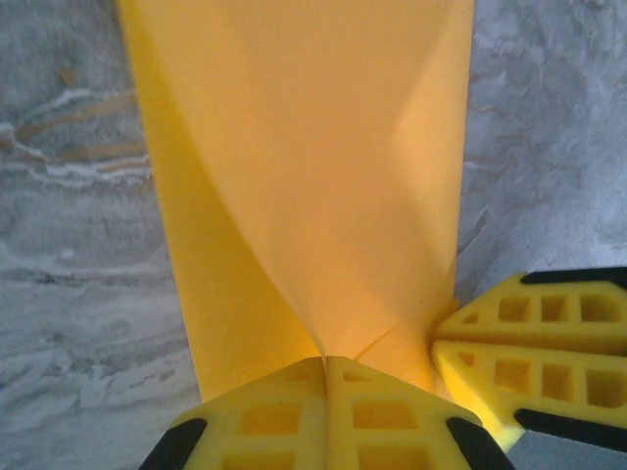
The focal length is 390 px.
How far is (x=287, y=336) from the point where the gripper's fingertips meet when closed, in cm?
1.4

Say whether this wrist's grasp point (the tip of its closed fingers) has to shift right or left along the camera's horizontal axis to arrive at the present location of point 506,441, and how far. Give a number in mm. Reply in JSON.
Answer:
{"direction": "right", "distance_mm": 53}

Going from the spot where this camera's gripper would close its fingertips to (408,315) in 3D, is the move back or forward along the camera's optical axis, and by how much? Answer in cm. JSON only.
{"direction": "forward", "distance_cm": 3.6}

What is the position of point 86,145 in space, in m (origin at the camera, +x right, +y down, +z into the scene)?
(-0.038, -0.015, 0.063)

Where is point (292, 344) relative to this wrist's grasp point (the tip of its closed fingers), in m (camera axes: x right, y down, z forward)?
(-0.008, -0.007, 0.006)

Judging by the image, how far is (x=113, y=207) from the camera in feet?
0.220

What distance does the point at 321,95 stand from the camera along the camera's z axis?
88 mm

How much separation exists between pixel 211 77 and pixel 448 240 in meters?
0.096

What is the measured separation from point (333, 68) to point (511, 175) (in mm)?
103

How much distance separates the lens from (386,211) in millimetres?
110

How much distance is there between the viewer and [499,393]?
0.371ft

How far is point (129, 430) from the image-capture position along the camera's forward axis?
0.078m

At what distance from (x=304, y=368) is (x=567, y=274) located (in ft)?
0.332

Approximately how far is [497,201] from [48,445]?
15.6cm

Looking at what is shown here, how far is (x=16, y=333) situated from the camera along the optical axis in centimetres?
6.2

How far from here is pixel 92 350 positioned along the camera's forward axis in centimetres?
7.0

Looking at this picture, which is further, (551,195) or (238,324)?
(551,195)

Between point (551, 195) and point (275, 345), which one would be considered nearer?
point (275, 345)

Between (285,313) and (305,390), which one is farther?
(285,313)

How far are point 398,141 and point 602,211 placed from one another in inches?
8.40

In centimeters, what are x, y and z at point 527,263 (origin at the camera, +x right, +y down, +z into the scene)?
(10.2, 1.4, 18.7)

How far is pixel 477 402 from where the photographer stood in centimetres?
11.7

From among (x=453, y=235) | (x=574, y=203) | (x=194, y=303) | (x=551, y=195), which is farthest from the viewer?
(x=574, y=203)

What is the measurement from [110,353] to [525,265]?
18.1 centimetres

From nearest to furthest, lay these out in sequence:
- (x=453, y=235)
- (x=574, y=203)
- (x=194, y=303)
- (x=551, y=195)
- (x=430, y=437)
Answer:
1. (x=430, y=437)
2. (x=194, y=303)
3. (x=453, y=235)
4. (x=551, y=195)
5. (x=574, y=203)

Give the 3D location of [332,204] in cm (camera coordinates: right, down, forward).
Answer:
(0.4, -0.8, 9.7)

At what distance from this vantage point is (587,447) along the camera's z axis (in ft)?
0.312
